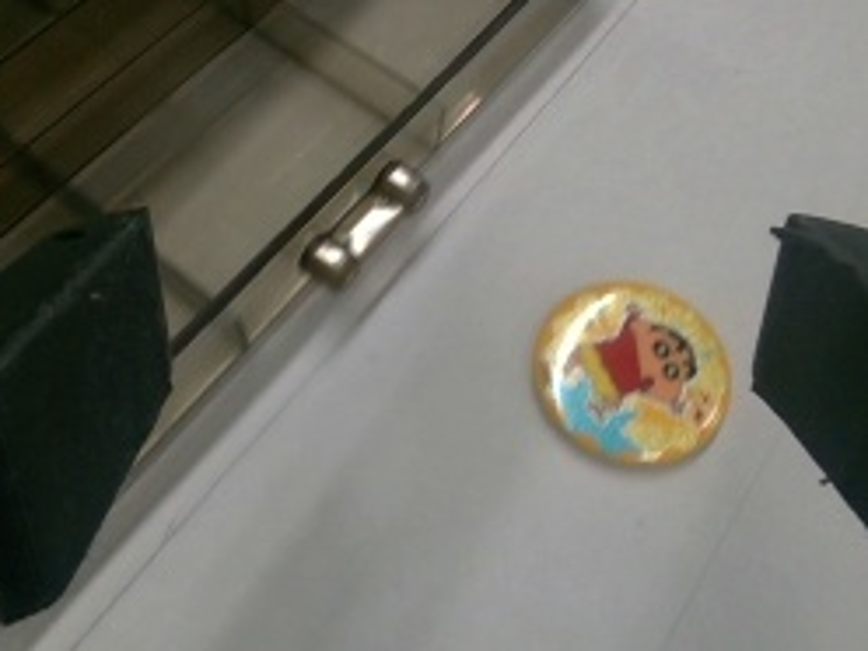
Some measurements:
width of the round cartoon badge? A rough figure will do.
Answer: Just about 42 mm.
